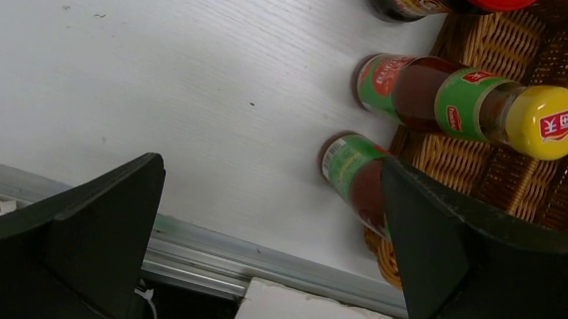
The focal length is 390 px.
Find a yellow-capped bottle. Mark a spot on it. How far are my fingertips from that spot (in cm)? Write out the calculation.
Where the fingertips would meet: at (269, 164), depth ≈ 14.9 cm
Yellow-capped bottle: at (436, 96), depth ≈ 22.5 cm
Ahead = object depth - fingertip depth = 22.5 - 14.9 = 7.6 cm
Right of the fingertips ≈ 9.3 cm
Down from the fingertips ≈ -3.1 cm
Total distance = √(ahead² + right² + down²) = √(7.6² + 9.3² + (-3.1)²) = 12.4 cm
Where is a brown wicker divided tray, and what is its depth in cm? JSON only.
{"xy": [554, 42], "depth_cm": 35.4}
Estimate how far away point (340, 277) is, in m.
0.383
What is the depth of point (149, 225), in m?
0.137
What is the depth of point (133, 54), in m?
0.309
